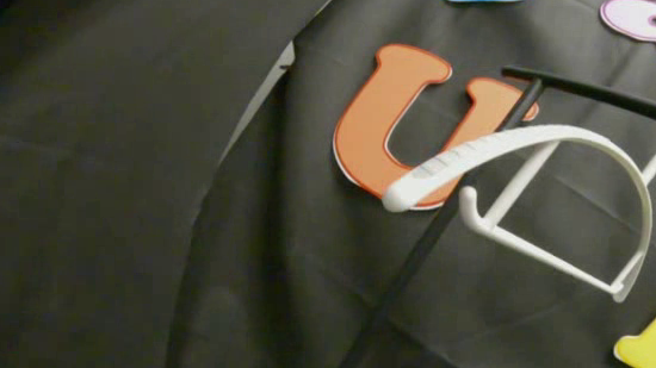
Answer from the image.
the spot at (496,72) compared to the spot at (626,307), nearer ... spot at (626,307)
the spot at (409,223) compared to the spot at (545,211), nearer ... spot at (545,211)
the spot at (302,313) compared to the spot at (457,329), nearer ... spot at (457,329)
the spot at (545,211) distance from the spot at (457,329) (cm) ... 24.2
